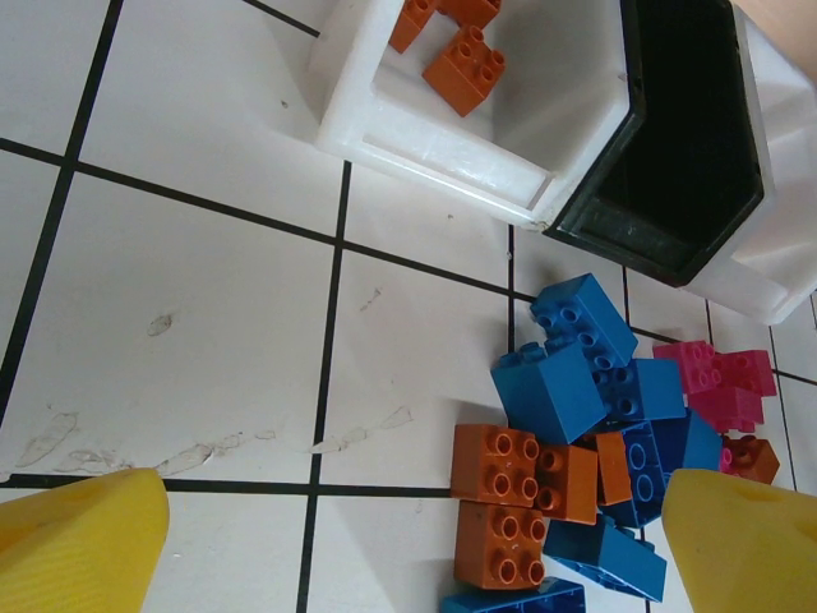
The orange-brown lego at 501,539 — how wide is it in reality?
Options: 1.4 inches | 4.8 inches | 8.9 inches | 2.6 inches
1.4 inches
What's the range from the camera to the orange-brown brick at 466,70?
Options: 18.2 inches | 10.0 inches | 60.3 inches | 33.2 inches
10.0 inches
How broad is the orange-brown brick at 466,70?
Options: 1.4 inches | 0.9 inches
1.4 inches
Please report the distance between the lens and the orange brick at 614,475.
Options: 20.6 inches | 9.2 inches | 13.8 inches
9.2 inches
